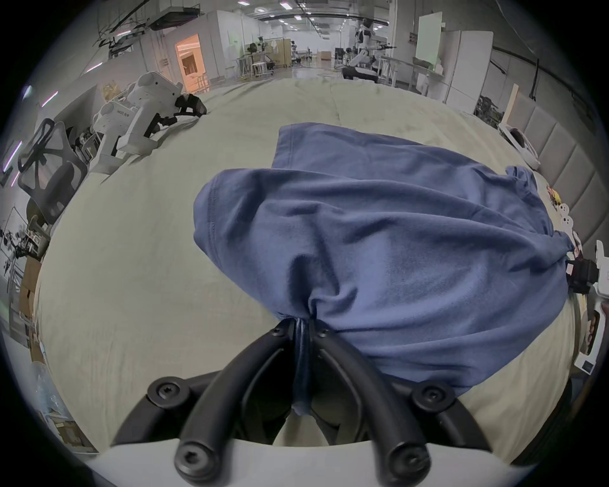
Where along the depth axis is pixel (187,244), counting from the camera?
12.4 centimetres
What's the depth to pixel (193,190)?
15.9 centimetres
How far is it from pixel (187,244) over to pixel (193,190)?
7.0 centimetres
